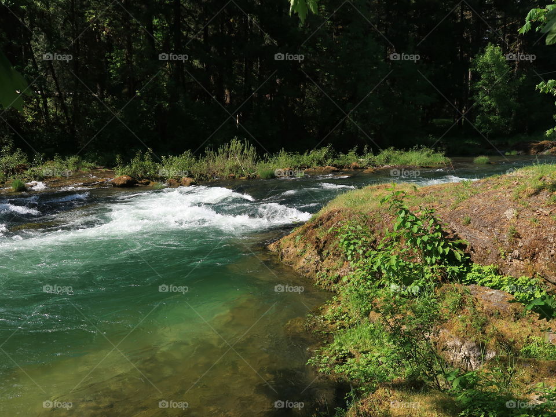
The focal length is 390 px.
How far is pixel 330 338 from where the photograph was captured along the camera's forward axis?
17.0ft

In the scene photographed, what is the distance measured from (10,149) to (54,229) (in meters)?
16.3

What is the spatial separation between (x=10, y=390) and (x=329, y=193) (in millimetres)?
12037

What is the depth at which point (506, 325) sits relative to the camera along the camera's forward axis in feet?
14.2

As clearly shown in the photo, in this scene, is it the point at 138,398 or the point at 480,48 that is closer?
the point at 138,398

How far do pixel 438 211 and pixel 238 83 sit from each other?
2850 cm

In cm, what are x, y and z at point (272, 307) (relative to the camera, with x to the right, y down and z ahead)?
(-9, 158, 619)

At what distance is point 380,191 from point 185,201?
7998 millimetres

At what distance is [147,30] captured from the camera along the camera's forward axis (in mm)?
28031

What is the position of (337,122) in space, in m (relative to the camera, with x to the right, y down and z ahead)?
(5.38, -7.72, 34.62)

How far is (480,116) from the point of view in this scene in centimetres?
3800

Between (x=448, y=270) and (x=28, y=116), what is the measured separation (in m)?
29.6

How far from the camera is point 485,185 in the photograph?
23.1ft

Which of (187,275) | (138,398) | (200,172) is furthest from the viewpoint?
(200,172)

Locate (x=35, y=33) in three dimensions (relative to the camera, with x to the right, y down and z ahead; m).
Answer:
(-15.98, -11.52, 25.38)

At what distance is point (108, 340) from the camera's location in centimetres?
534

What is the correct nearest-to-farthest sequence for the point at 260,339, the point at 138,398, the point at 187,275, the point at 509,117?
the point at 138,398 < the point at 260,339 < the point at 187,275 < the point at 509,117

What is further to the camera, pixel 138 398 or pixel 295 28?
pixel 295 28

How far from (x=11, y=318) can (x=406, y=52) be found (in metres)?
40.2

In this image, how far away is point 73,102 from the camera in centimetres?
2609

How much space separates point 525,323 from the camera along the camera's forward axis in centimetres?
430

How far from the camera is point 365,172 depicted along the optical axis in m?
21.0

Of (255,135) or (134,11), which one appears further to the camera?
(255,135)
